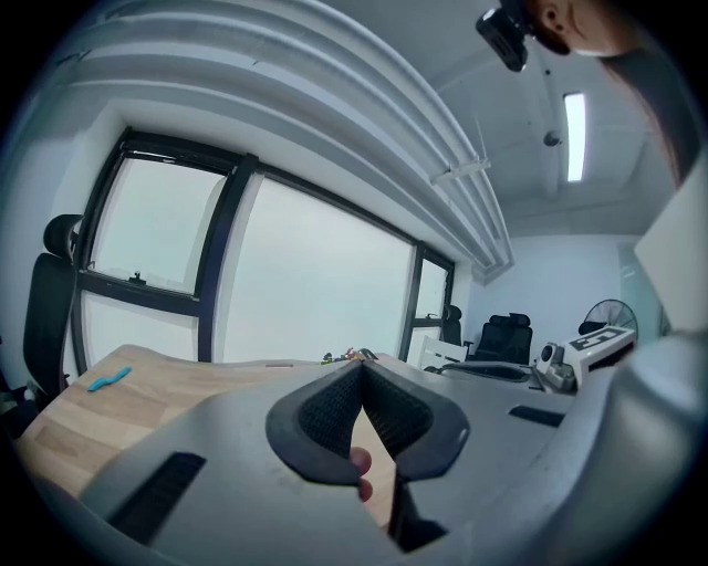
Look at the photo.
Point (361, 234) and point (364, 188): which of them is farther from the lens?
Answer: Point (361, 234)
Which is at less depth: point (347, 228) or point (293, 185)?
Answer: Point (293, 185)
Distance, point (347, 228) to point (361, 234)?
Answer: 5.3 in
which one is more distant point (439, 156) or point (436, 182)
Answer: Point (436, 182)
How far away from the viewer does point (342, 210) sit?
Answer: 48.8 in
